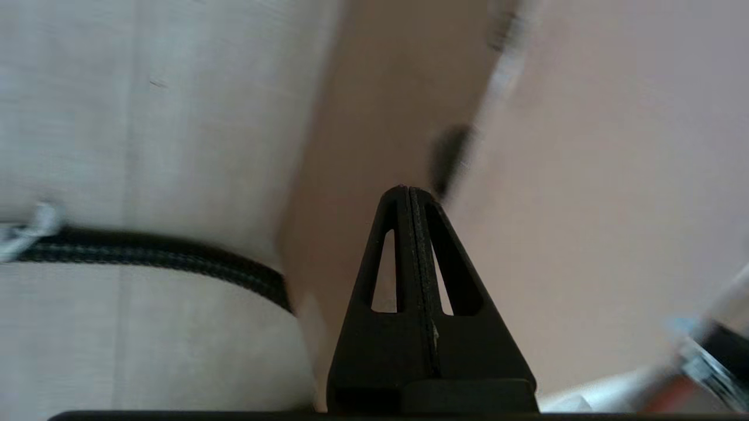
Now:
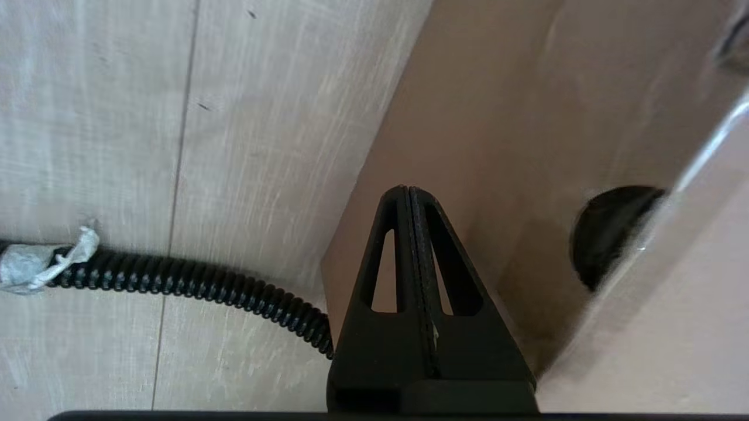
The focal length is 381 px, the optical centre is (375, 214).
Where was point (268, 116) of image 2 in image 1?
[214, 91]
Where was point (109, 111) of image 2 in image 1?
[63, 89]
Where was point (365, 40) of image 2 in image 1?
[296, 21]
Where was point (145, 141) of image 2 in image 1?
[100, 116]
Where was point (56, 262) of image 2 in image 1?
[15, 236]
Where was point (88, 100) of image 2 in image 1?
[41, 78]
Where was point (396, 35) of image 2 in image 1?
[322, 16]
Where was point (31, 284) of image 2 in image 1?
out of view
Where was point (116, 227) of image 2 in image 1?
[72, 200]
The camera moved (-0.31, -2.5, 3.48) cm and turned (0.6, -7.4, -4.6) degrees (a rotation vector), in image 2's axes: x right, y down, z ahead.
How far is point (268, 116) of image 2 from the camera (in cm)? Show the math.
Same point in image 1: (214, 91)
Lens distortion: small
Corrected for the turn = (214, 91) rotated by (-0.6, 7.4, 4.6) degrees = (279, 90)
Disparity in y = 90 − 116 = -26 px
Pixels from centre = 90 − 214 = -124 px
Depth = (focal length × move down − pixels from centre × move ahead) ÷ disparity = (381 × (-2.5) − (-124) × 3.48) ÷ (-26) = (-952.5 − (-431.52)) ÷ (-26) = -520.98 ÷ (-26) = 20.0 cm
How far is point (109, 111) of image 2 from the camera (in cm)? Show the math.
Same point in image 1: (63, 89)
Lens distortion: small
Corrected for the turn = (63, 89) rotated by (-0.6, 7.4, 4.6) degrees = (148, 84)
Disparity in x = 148 − 109 = 39 px
Pixels from centre = 148 − 375 = -227 px
Depth = (focal length × move right − pixels from centre × move ahead) ÷ disparity = (381 × (-0.31) − (-227) × 3.48) ÷ 39 = (-118.11 − (-789.96)) ÷ 39 = 671.85 ÷ 39 = 17.2 cm
